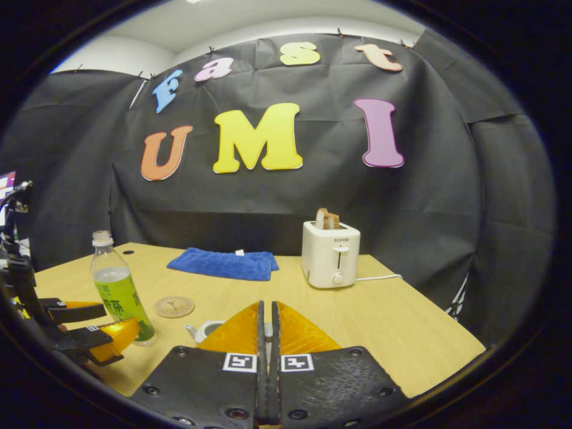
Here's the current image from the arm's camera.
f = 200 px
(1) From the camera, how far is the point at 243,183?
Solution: 27.2 in
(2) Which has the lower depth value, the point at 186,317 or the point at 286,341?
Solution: The point at 286,341
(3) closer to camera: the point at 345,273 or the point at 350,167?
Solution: The point at 345,273
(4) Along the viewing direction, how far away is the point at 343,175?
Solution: 24.3 in
